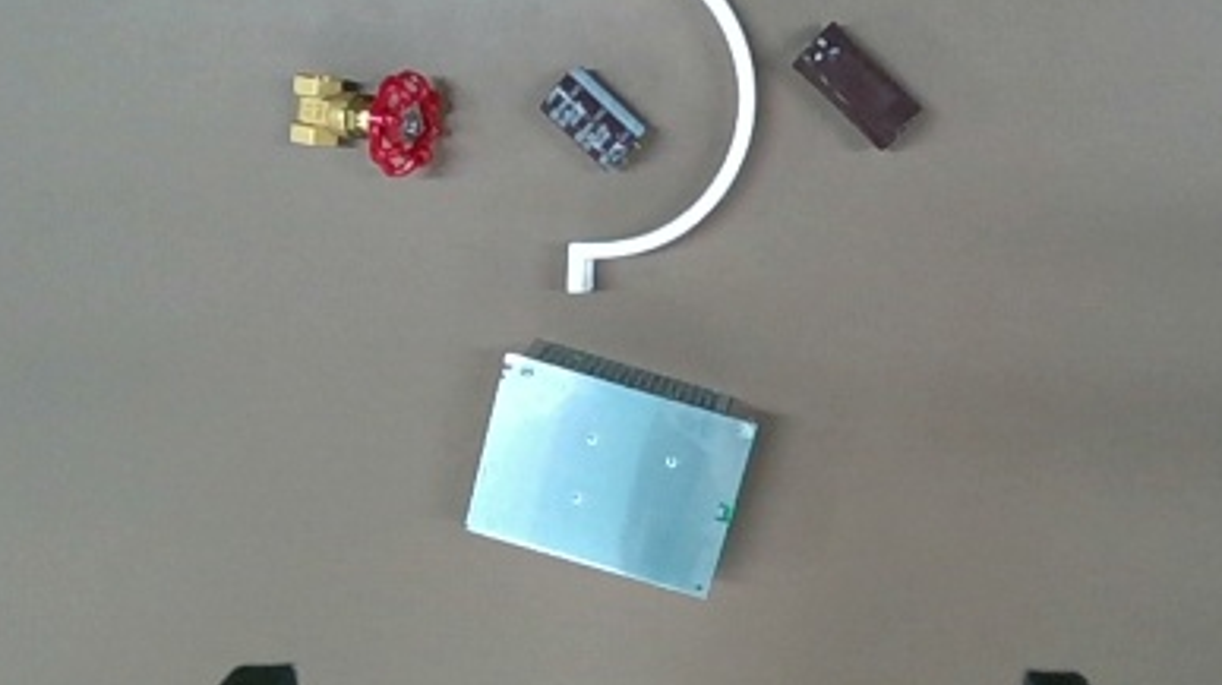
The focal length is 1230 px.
Q: how wide would u say the silver box near column 611, row 465 is
No need to be exact.
A: Approximately 13 centimeters
Q: From where this photo was taken, how far away is the silver box near column 611, row 465? No need to be exact.
A: Approximately 62 centimeters
